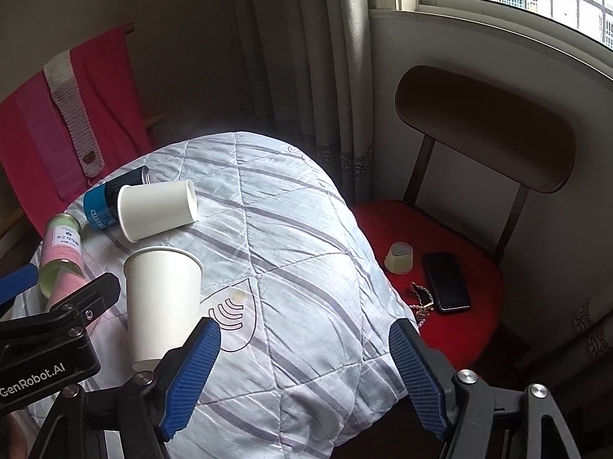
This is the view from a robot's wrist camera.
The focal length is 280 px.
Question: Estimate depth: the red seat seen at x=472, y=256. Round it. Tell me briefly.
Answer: About 56 cm.

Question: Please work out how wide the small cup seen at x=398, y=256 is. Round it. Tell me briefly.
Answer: I'd estimate 6 cm.

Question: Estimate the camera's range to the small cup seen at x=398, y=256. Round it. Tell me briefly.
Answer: Somewhere near 56 cm.

